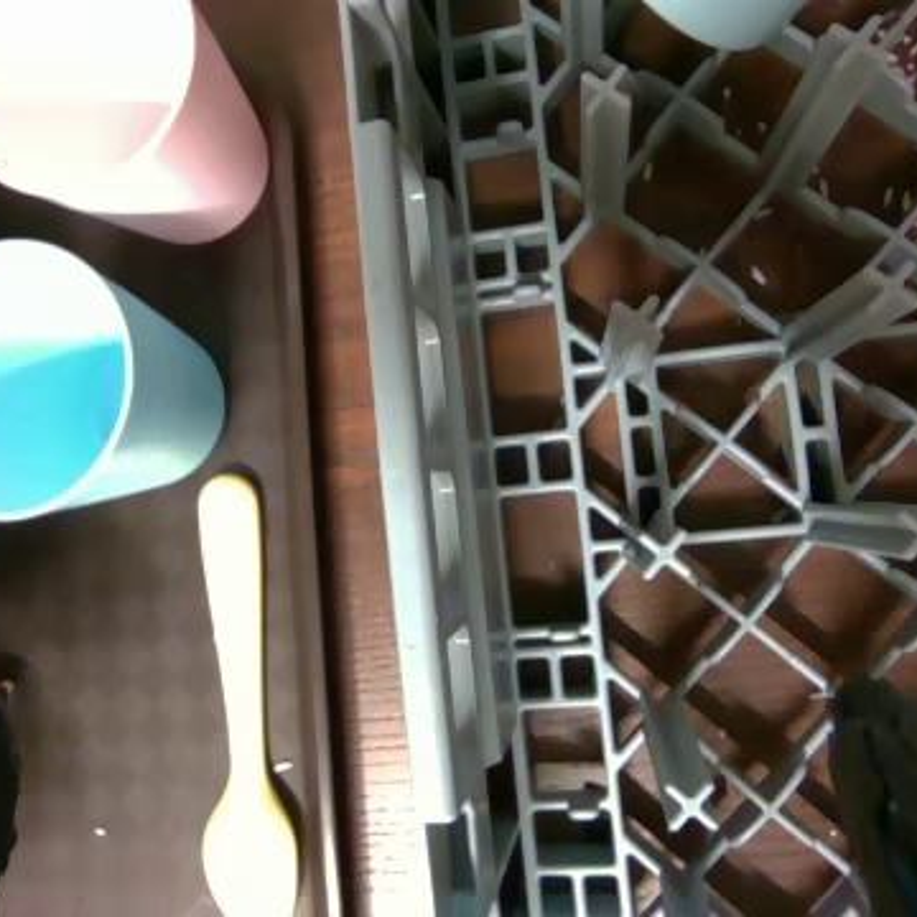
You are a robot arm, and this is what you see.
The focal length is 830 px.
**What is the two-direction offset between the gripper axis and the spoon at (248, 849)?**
left: 0.055 meters, down: 0.169 meters

